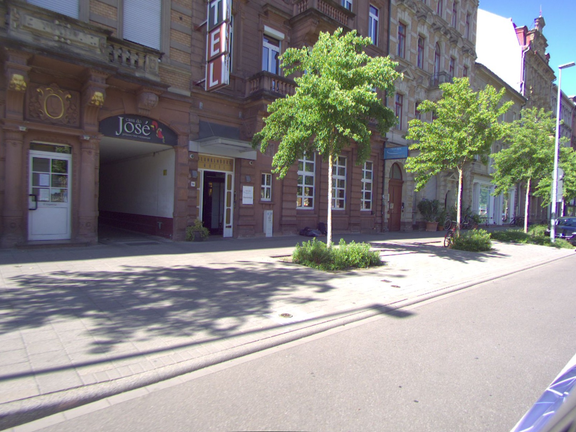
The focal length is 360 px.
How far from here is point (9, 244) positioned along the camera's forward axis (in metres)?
8.32

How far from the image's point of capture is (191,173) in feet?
38.9

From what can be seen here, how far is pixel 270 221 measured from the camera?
46.7 feet

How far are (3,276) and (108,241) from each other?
493cm

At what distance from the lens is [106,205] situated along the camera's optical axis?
17578 mm

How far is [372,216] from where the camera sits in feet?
63.7

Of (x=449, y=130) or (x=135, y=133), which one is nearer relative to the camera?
(x=135, y=133)

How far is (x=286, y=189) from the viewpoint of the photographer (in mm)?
14871

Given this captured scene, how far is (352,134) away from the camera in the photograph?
856cm

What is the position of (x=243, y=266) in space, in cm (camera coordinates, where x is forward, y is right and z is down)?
(792, -100, 108)

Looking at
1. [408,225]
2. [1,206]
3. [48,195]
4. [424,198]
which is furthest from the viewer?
[424,198]

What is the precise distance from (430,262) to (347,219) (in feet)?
25.9

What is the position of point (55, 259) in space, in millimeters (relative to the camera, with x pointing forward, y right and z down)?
(7371, -4921, 885)

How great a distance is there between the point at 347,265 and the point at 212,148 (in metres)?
6.27

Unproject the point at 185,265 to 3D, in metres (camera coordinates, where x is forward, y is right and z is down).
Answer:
(7.64, -2.21, 1.02)

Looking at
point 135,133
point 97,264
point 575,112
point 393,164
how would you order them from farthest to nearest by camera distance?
1. point 575,112
2. point 393,164
3. point 135,133
4. point 97,264

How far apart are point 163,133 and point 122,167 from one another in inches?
227

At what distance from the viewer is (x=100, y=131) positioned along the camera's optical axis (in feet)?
32.5

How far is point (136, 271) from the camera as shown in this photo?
6.77 m

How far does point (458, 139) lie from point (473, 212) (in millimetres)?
15784

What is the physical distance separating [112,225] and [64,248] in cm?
825

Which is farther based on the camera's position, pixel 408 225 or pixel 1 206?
pixel 408 225

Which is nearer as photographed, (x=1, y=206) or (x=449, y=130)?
(x=1, y=206)
